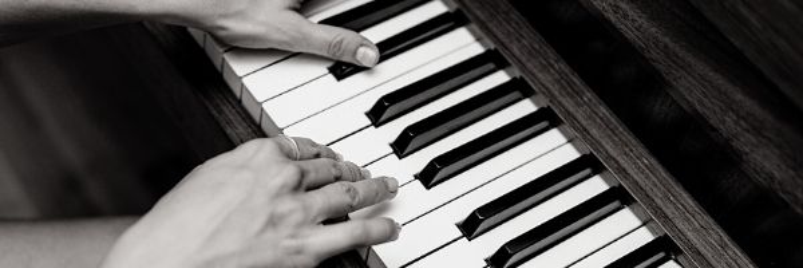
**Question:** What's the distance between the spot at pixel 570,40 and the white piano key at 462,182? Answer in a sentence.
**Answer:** From the spot at pixel 570,40 to the white piano key at 462,182 it is 115 millimeters.

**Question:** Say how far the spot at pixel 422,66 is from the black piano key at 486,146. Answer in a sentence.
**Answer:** The 3D distance between the spot at pixel 422,66 and the black piano key at 486,146 comes to 71 millimeters.

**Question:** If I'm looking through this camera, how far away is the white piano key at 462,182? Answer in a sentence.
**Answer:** The camera is separated from the white piano key at 462,182 by 1011 millimeters.

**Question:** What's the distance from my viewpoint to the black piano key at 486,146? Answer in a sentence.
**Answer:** The black piano key at 486,146 is at a depth of 1021 millimeters.

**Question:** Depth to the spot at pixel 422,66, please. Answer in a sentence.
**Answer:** The range from the camera to the spot at pixel 422,66 is 1053 millimeters.

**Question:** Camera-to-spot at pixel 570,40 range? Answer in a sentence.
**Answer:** The distance from the camera to the spot at pixel 570,40 comes out to 1045 millimeters.

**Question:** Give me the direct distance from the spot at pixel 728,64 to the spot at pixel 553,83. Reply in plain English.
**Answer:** Straight-line distance, the spot at pixel 728,64 to the spot at pixel 553,83: 127 millimeters.

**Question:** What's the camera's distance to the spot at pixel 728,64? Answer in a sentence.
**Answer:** The camera sees the spot at pixel 728,64 at a depth of 939 millimeters.

